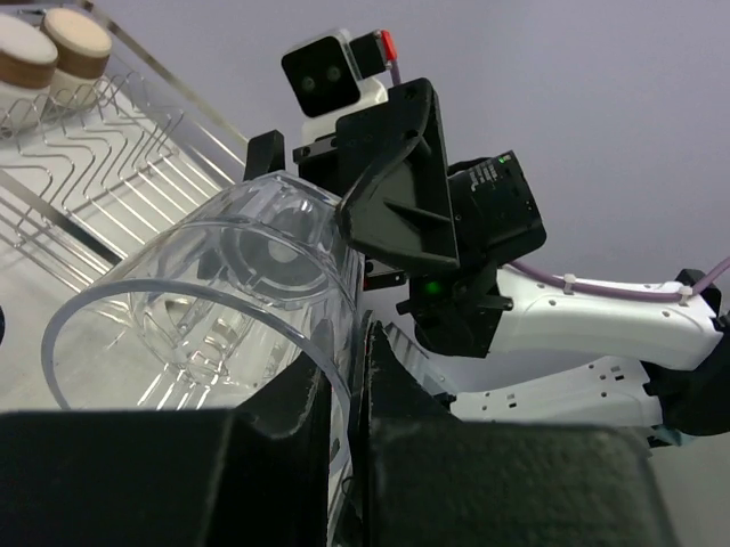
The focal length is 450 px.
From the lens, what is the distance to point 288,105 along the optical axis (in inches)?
25.99

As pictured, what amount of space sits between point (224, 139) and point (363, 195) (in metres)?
0.62

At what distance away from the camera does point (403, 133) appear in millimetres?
210

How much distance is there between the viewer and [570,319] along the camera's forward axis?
0.35 metres

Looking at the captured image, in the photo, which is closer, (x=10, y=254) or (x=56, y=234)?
(x=10, y=254)

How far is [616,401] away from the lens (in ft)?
1.34

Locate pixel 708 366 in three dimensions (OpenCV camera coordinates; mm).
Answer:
(272, 72, 355)

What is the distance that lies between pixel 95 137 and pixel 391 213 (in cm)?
54.6

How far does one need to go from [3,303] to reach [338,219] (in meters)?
0.39

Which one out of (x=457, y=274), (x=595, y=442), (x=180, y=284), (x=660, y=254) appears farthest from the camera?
(x=660, y=254)

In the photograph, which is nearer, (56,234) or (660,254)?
(56,234)

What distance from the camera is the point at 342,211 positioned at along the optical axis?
0.15 meters

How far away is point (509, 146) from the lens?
0.61 metres

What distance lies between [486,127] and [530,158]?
76 mm

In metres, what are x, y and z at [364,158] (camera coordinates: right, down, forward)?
(-0.004, -0.062, 0.233)

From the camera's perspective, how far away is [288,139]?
26.98 inches

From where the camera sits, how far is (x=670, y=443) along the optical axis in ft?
1.34

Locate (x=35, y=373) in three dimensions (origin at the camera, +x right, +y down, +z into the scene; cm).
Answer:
(-28.2, 8.1, 36.9)

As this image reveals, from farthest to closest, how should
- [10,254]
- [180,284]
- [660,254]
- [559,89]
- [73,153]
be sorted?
[660,254]
[559,89]
[73,153]
[10,254]
[180,284]

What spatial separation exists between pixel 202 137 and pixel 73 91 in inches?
8.18

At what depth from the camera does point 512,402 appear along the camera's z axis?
0.47 meters

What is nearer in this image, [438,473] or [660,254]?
[438,473]

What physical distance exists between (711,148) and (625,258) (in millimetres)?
173
